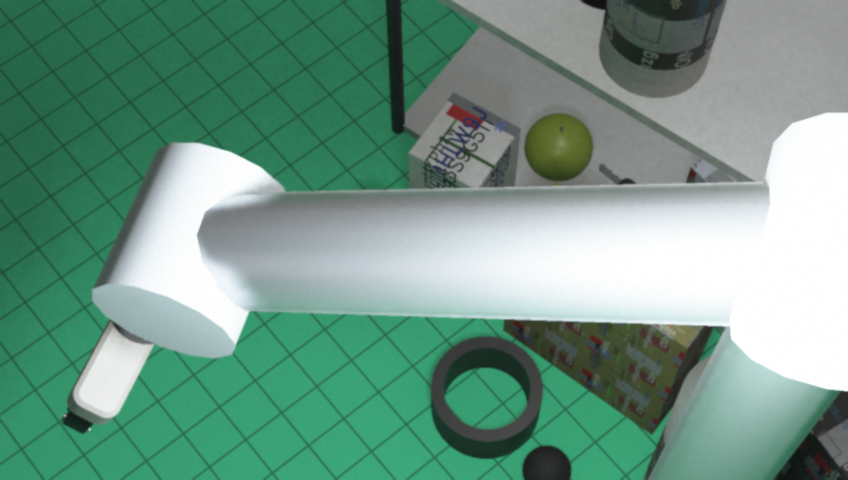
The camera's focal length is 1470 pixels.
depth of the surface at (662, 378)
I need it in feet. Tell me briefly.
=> Approximately 4.0 ft.
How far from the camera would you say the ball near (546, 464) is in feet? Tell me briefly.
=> Maybe 4.1 ft.
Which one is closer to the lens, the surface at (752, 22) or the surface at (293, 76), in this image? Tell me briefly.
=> the surface at (752, 22)
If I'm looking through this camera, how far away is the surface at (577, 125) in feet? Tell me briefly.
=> Maybe 4.5 ft.
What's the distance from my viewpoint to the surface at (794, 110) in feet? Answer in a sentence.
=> The depth is 3.8 ft.
